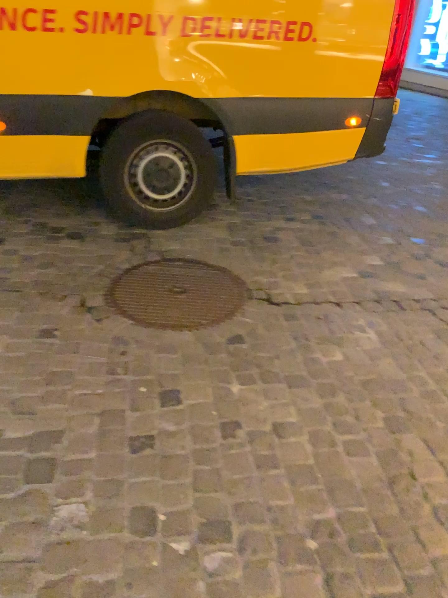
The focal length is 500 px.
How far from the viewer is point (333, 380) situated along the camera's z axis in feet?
6.45

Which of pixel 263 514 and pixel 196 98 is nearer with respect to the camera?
pixel 263 514

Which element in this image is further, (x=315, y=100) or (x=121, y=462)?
(x=315, y=100)

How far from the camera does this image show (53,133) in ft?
8.77

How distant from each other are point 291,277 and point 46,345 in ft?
4.37

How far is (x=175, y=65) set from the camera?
8.69 feet

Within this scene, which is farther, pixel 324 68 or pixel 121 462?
pixel 324 68

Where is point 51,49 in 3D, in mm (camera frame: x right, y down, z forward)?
(-856, -1213, 2469)

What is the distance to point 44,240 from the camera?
2.91 metres

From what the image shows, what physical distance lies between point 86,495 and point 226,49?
2.31 meters

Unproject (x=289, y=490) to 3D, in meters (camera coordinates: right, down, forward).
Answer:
(0.20, 0.60, 1.49)

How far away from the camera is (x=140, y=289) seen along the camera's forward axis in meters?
2.54

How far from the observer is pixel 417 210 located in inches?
147

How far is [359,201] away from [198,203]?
1.36 metres

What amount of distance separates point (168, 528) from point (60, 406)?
2.05ft

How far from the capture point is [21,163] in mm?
2736

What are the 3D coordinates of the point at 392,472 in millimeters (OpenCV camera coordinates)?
(537, 570, 1575)

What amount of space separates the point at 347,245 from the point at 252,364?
4.61 feet

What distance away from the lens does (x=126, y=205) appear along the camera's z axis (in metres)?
3.21

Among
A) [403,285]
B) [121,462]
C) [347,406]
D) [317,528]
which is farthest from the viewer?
[403,285]

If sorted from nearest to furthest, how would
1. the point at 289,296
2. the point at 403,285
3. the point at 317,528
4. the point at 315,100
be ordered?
the point at 317,528
the point at 289,296
the point at 403,285
the point at 315,100

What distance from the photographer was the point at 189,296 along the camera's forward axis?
2.51 m

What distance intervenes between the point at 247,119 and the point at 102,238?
115 cm
